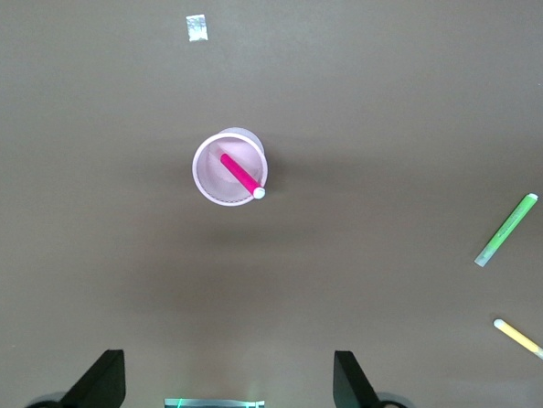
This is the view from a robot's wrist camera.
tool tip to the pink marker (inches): 12
